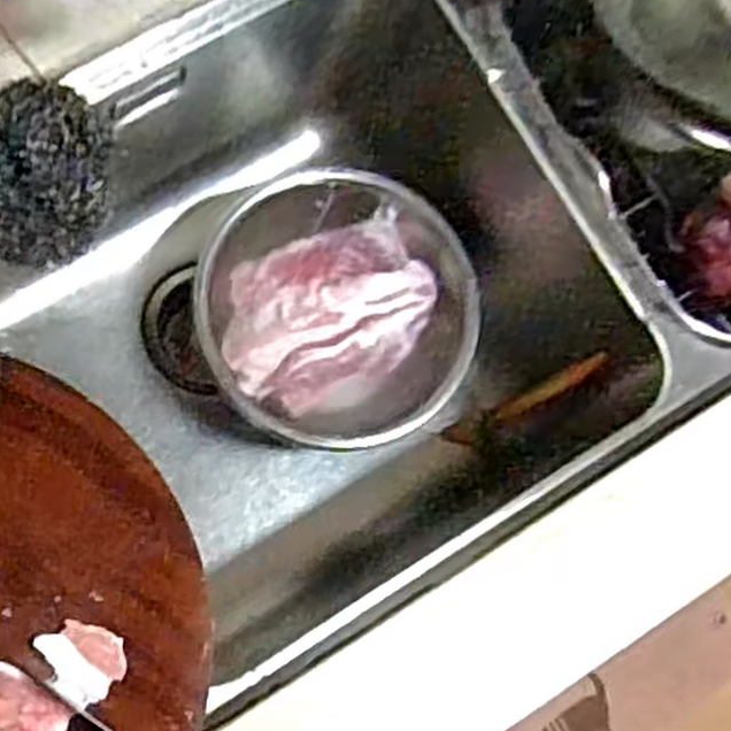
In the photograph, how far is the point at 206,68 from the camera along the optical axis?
0.757 metres

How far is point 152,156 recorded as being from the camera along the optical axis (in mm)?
758

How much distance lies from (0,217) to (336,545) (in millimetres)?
345

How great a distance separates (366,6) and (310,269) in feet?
0.616

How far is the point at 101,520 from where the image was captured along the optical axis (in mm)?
467

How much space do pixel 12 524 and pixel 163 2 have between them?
1.138ft

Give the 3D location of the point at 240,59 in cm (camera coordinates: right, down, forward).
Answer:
(-10.3, -22.7, 76.3)

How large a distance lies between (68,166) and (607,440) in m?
0.383

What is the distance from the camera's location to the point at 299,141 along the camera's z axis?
0.801 metres

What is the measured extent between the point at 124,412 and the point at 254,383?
0.112 meters

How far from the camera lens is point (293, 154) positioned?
801mm

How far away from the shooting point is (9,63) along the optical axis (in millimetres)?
578

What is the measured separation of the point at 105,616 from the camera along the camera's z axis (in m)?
0.451

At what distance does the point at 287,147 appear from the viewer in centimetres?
79.9

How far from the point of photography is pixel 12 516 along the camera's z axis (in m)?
0.452

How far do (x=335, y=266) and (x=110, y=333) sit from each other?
0.187m

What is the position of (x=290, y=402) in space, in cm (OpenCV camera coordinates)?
(-6.0, 3.0, 71.2)

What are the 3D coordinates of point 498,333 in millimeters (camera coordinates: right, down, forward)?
(95, -18, 763)
